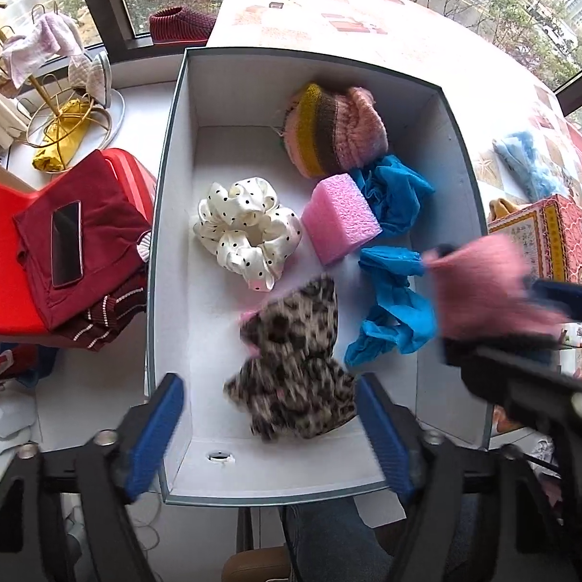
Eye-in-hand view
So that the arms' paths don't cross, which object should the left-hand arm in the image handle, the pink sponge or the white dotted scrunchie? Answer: the white dotted scrunchie
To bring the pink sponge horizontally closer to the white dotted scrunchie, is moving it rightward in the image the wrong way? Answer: yes
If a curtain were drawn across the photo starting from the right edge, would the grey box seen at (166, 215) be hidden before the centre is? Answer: no
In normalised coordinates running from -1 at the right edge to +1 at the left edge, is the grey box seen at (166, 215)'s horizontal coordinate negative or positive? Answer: positive
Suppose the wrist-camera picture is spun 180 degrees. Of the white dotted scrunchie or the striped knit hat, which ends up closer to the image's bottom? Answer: the striped knit hat
